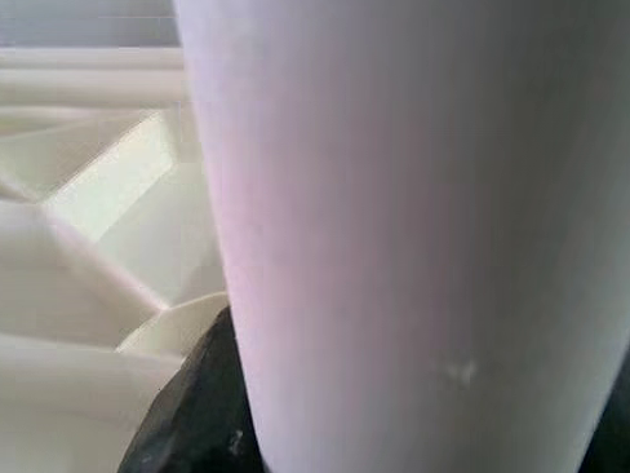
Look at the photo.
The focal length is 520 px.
> Depth estimate for point column 217, row 356, please. Round it.
about 3 inches
> i need the depth for point column 275, row 380
Round it.
about 2 inches
> Give the depth of point column 362, row 419 relative to the camera. Round it.
about 2 inches
> what's the gap in depth from point column 403, row 48 to point column 261, row 471
Round it.
about 1 inch
> Estimate the true distance between point column 362, row 419 and point column 217, row 356. Round it.
about 1 inch
